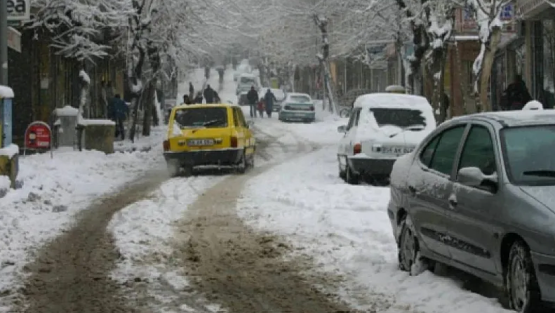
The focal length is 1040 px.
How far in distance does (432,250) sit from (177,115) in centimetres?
1482

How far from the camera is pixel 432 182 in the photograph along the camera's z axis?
870 cm

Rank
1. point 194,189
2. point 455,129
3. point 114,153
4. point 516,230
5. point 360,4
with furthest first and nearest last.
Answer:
point 360,4
point 114,153
point 194,189
point 455,129
point 516,230

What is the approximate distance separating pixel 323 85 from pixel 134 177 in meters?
49.3

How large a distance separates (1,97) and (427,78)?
2429 cm

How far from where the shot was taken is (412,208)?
9137mm

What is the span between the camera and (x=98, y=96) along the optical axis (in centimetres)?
5321

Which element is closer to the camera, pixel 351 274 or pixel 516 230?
pixel 516 230

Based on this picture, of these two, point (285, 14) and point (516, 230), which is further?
point (285, 14)

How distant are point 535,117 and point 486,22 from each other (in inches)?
576

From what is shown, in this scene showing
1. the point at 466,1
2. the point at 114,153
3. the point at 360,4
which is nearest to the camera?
the point at 466,1

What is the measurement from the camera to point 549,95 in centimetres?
3000

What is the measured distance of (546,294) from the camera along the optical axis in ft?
21.7

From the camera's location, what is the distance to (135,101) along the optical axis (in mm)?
37364

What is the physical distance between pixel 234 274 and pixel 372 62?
5379 centimetres

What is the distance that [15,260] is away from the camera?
1043 cm

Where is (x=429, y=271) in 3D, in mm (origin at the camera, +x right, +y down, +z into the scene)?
(1325, 1003, 9046)

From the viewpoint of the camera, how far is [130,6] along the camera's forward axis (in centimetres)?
3229

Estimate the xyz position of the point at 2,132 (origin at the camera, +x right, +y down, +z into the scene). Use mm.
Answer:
(-4773, -408, 18020)

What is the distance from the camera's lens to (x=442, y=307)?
763 centimetres

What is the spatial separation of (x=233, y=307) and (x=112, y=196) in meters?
10.1

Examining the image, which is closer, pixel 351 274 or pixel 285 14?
pixel 351 274

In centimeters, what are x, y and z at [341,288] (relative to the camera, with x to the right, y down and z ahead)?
(54, 112, 882)
